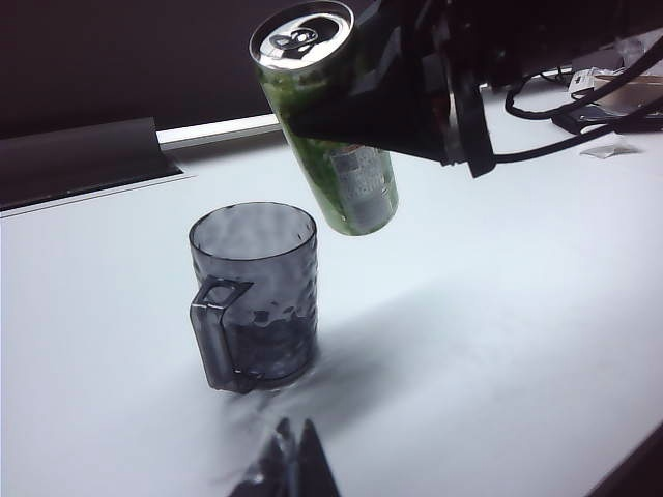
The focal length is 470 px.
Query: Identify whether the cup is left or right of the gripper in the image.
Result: left
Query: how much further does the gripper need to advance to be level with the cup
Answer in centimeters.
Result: 14.8cm
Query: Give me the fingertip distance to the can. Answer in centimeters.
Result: 18.0cm
